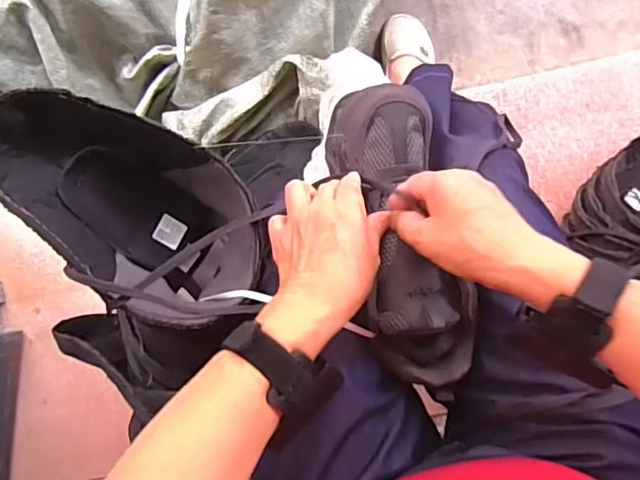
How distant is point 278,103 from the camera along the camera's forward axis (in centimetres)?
79.5

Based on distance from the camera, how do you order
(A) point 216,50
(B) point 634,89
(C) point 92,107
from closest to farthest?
1. (C) point 92,107
2. (A) point 216,50
3. (B) point 634,89

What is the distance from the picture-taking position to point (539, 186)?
879 millimetres

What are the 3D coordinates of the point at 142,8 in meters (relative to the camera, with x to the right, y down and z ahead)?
(-0.250, -0.325, 0.772)

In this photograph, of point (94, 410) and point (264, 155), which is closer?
point (264, 155)

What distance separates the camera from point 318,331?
34.1 cm

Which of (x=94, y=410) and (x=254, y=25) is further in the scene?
(x=94, y=410)

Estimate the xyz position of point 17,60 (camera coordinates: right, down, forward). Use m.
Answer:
(-0.410, -0.242, 0.742)

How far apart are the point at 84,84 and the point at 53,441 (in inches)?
23.06

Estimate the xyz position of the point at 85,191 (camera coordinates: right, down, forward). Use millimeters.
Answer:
(-194, -40, 452)

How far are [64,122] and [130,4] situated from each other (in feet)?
1.355

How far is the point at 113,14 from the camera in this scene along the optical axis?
2.452 feet

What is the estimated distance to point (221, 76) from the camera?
782mm

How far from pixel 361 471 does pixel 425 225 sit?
0.204 metres

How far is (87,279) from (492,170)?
0.336 m

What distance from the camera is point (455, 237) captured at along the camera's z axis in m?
0.349

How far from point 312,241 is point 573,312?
167mm

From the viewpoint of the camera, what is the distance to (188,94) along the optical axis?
82.1 centimetres

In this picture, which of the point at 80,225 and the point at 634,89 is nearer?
the point at 80,225

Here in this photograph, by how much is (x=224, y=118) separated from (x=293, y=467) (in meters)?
0.511

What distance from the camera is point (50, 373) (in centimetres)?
92.1

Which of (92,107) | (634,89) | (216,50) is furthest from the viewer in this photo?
(634,89)

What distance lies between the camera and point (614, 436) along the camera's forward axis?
1.361 feet
